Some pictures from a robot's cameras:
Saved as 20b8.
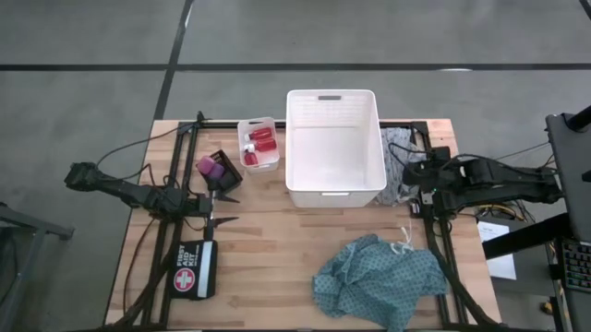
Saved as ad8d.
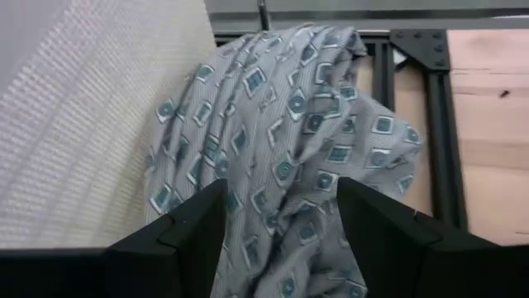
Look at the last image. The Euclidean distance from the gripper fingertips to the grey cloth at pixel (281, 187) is 7.1 cm.
